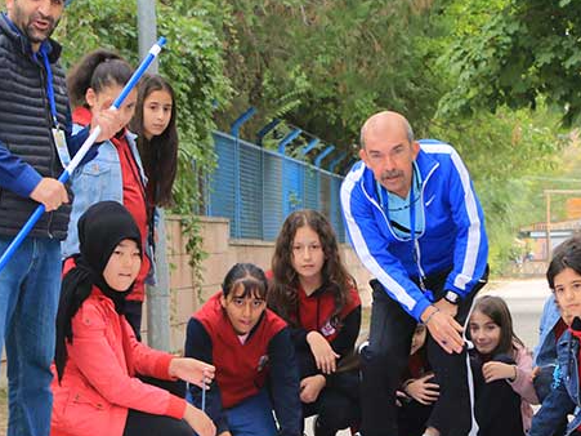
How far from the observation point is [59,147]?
587 cm

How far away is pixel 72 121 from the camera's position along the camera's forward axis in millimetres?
6525

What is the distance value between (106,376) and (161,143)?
1539 millimetres

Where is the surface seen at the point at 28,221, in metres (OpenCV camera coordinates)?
(-0.97, 0.01, 5.52)

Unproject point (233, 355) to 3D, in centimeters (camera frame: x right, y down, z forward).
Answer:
(-27, 66, 712)

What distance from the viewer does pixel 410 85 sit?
89.8 ft

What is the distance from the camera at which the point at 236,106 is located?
2253 centimetres

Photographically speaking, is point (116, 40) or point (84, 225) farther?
point (116, 40)

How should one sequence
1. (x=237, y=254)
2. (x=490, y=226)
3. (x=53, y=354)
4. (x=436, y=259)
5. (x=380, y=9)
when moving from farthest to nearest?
(x=490, y=226) > (x=380, y=9) > (x=237, y=254) > (x=436, y=259) > (x=53, y=354)

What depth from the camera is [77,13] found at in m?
13.3

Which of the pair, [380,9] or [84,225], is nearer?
[84,225]

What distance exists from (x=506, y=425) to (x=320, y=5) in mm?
15762

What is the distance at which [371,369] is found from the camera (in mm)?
6901

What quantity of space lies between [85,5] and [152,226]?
21.0ft

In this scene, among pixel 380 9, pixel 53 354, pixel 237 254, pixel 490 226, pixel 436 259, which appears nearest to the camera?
pixel 53 354

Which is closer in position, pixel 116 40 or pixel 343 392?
pixel 343 392

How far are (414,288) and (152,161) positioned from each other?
1.51 m

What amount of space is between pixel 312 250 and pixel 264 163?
46.1 feet

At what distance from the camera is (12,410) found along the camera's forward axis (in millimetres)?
5843

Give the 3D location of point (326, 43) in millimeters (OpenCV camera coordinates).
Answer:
(555, -2681, 22572)

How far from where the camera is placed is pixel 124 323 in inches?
257

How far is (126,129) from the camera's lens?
7.10 metres

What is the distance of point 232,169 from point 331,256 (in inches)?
448
